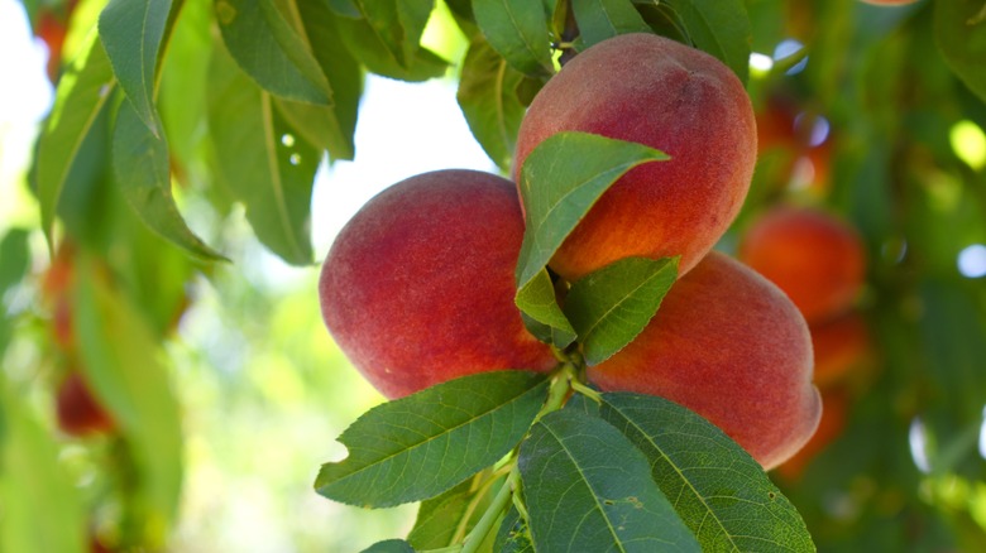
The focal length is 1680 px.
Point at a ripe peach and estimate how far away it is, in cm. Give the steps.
Position in the image: (659, 120)
Opposite edges: (636, 34), (681, 272)
Size in the image = √((681 - 636)² + (272 - 34)²) = 242 px
True size ≈ 6.7 cm
Distance = focal length × true size / size in the image = 1680 × 6.7 / 242 = 46.5 cm
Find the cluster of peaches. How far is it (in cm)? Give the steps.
Position in the image: (668, 208)
Opposite edges: (326, 258), (815, 254)
Size in the image = √((815 - 326)² + (258 - 254)²) = 489 px
True size ≈ 14.2 cm
Distance = focal length × true size / size in the image = 1680 × 14.2 / 489 = 48.8 cm
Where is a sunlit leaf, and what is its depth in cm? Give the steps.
Position in the image: (429, 440)
Opposite edges: (317, 490), (545, 386)
Size in the image = √((545 - 317)² + (490 - 386)²) = 251 px
True size ≈ 7.0 cm
Distance = focal length × true size / size in the image = 1680 × 7.0 / 251 = 46.9 cm
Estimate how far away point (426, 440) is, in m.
0.47
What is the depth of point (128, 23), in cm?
47.8
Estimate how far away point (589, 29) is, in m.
0.50
